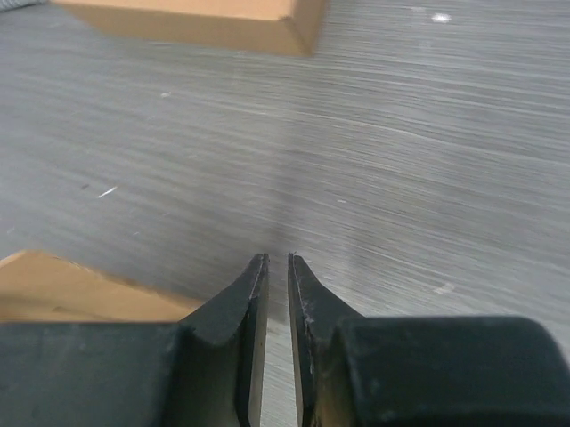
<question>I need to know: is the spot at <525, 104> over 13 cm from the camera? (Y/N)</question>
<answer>Y</answer>
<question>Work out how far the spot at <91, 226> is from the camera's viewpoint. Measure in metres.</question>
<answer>0.383 m from the camera.</answer>
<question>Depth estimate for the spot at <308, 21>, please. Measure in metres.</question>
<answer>0.281 m.</answer>
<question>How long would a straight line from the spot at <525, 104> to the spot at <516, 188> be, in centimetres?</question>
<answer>I get 6.1 cm.</answer>
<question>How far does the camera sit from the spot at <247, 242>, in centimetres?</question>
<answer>Roughly 31.7 cm from the viewpoint.</answer>
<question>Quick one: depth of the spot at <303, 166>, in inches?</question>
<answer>I'd say 11.9 in.</answer>
